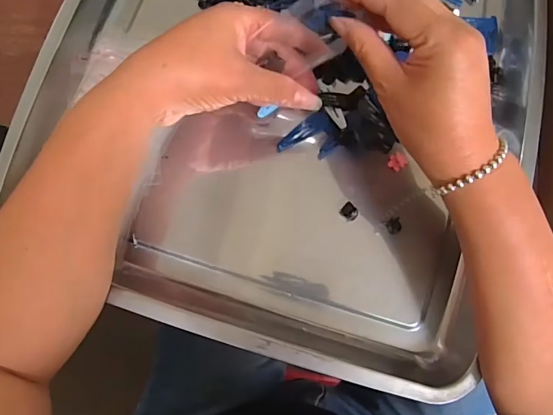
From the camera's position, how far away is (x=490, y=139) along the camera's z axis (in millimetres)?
244

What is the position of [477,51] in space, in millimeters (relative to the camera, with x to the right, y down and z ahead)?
(108, -85, 224)

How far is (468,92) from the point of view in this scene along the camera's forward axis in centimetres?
22.5

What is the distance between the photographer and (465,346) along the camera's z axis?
31.5cm

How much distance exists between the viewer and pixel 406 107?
9.58 inches

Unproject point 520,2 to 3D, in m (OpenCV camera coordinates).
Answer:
(0.229, -0.195, 0.361)

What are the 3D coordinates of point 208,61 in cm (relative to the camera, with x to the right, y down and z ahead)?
(-3.8, -8.6, 26.0)

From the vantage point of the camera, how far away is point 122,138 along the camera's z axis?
0.26 metres

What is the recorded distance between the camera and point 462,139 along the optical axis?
23.4 centimetres

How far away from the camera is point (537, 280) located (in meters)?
0.24

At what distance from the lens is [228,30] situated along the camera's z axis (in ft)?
0.88

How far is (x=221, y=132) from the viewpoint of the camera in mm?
415
